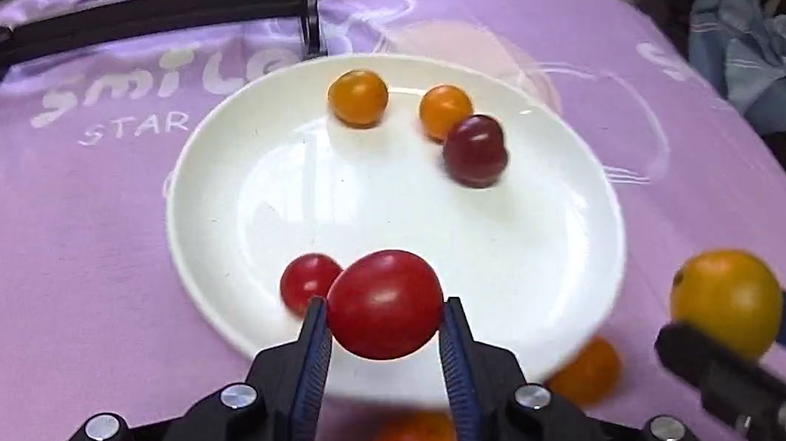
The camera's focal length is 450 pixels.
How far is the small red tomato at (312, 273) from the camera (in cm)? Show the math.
Real size ≈ 3.0 cm
Edge pixels: (283, 303), (329, 257)
Size in the image = √((329 - 283)² + (303 - 257)²) = 65 px
Depth = focal length × real size / size in the image = 450 × 3.0 / 65 = 20.8 cm
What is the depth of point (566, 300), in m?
0.222
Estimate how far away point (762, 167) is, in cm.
34.0
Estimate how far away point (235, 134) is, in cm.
27.5
